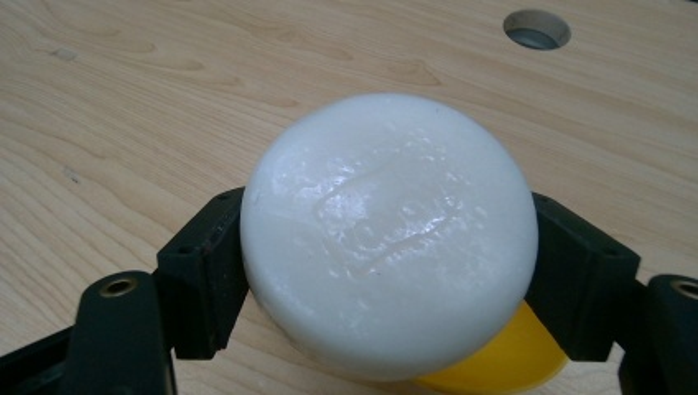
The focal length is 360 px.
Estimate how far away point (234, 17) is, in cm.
29.5
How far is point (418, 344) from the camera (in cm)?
6.5
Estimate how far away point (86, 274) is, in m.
0.190
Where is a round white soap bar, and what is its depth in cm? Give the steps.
Position in the image: (389, 224)
Opposite edges: (286, 132), (490, 336)
Size in pixels = √((490 - 286)² + (336 - 132)²) = 288 px
Physical size ≈ 6.2 cm
Depth = focal length × physical size / size in pixels = 360 × 6.2 / 288 = 7.8 cm
